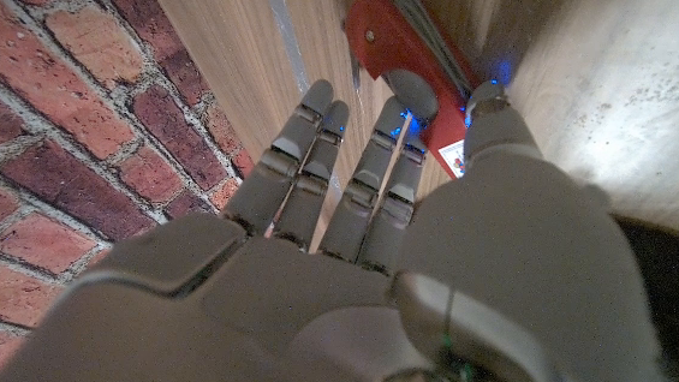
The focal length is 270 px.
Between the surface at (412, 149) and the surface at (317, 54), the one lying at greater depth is the surface at (317, 54).
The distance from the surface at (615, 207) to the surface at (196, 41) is 42 cm.
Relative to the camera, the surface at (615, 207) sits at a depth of 13 cm.
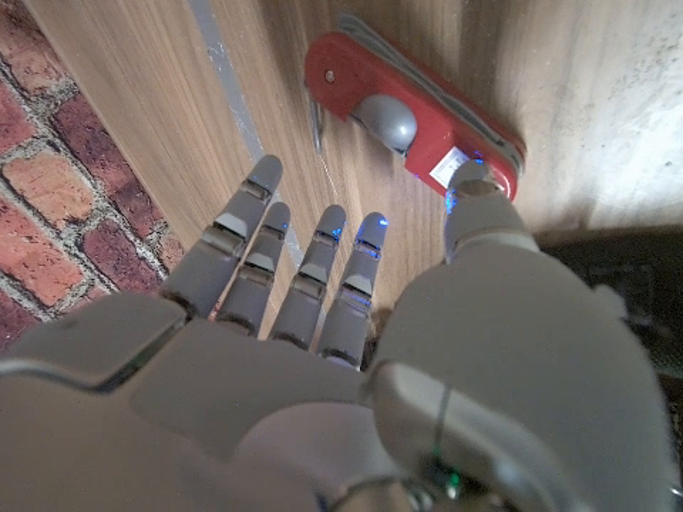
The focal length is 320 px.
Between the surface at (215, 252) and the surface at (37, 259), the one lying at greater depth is the surface at (37, 259).
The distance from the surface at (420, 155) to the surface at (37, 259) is 45 cm.
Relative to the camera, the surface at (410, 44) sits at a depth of 15 cm.
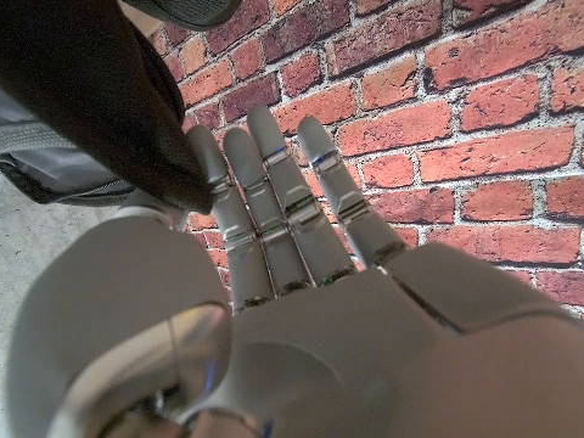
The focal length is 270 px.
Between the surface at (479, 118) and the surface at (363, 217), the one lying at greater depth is the surface at (479, 118).
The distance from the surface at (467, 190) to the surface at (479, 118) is 10 cm.
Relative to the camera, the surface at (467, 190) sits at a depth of 49 cm.
